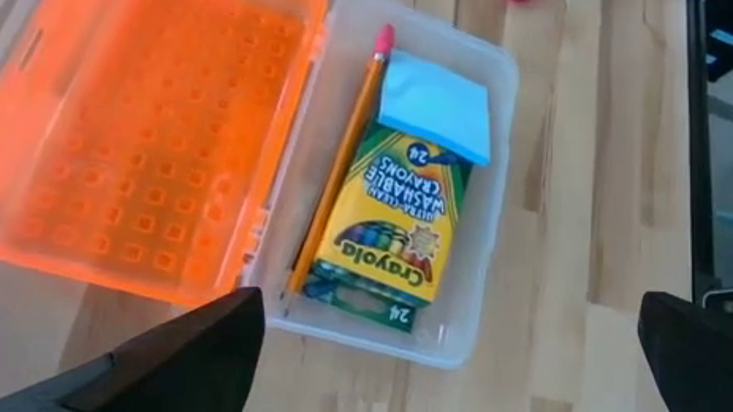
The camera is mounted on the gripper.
Say how far the surface at <26, 24> is from the surface at <455, 38>.
A. 124 mm B. 263 mm
B
Say how far the surface at <679, 202> is from the surface at <638, 370>.
A. 95 mm B. 62 mm C. 40 mm D. 146 mm
D
Say how far the surface at <401, 301> is from the surface at <75, 362>.
A. 118 mm B. 175 mm C. 80 mm
B
What depth does the camera see the surface at <75, 362> at?
A. 177 mm B. 275 mm C. 113 mm
B
Give me the range from the camera to the surface at <455, 38>.
A. 509 mm B. 1033 mm C. 725 mm D. 357 mm
D
Could you estimate how far the surface at <401, 301> is from the camera?
A. 304 mm B. 160 mm
A
In this picture, how far from the camera is the surface at <638, 370>?
A. 343 mm B. 502 mm
A
